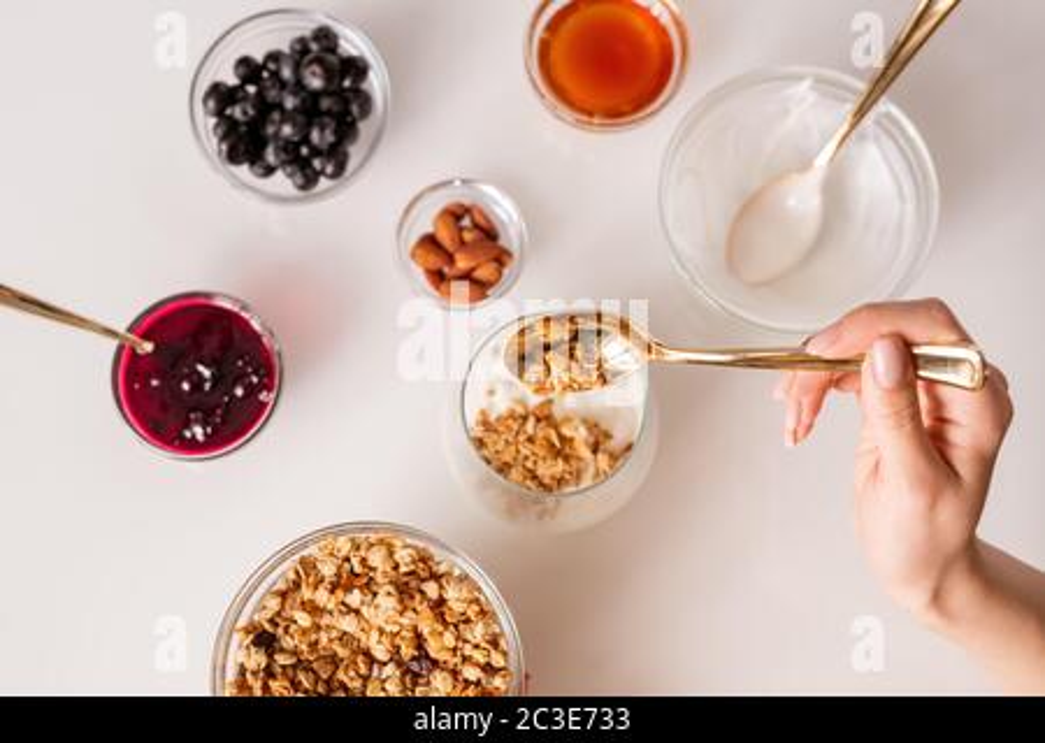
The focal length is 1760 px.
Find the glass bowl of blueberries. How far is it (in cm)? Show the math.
Pixel: (291, 105)
Edge pixels: (196, 138), (386, 70)
Apparent size = sqrt((386 - 196)^2 + (138 - 70)^2) = 202 px
Real size: about 9.8 cm
Depth = focal length * real size / apparent size = 1760 * 9.8 / 202 = 85.4 cm
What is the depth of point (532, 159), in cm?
87.8
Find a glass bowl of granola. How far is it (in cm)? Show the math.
Pixel: (368, 621)
Edge pixels: (221, 623), (514, 621)
Apparent size = sqrt((514 - 221)^2 + (623 - 621)^2) = 293 px
Real size: about 13.3 cm
Depth = focal length * real size / apparent size = 1760 * 13.3 / 293 = 79.9 cm
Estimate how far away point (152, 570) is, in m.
0.857
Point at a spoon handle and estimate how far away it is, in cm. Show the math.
Pixel: (800, 361)
Edge pixels: (656, 356), (985, 368)
Apparent size = sqrt((985 - 656)^2 + (368 - 356)^2) = 329 px
Real size: about 13.4 cm
Depth = focal length * real size / apparent size = 1760 * 13.4 / 329 = 71.7 cm
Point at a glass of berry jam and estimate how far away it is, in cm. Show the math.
Pixel: (198, 377)
Edge pixels: (142, 439), (254, 314)
Apparent size = sqrt((254 - 142)^2 + (439 - 314)^2) = 168 px
Real size: about 8.0 cm
Depth = focal length * real size / apparent size = 1760 * 8.0 / 168 = 83.8 cm
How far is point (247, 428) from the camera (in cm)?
84.1
